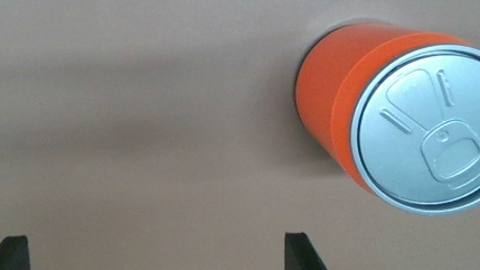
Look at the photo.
Query: How far sideways must you move the gripper to be aligned with the orange can located at (351, 98)?
Result: right by 17.3 cm
Query: Give the along-axis distance from the fingertip plane to the orange can located at (351, 98).
Result: roughly 25.4 cm
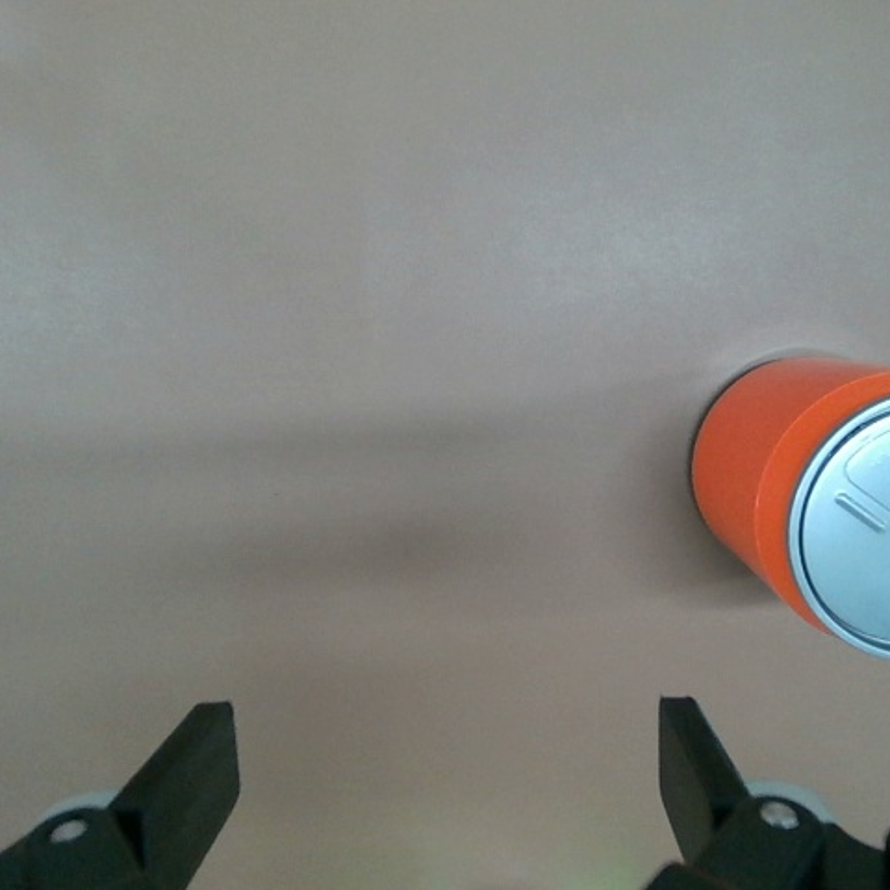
Query: How far sideways must you move the gripper to be aligned with the can located at (879, 521)?
Result: right by 23.6 cm
Query: Give the along-axis distance from the fingertip plane to the can located at (879, 521).
Result: roughly 24.9 cm
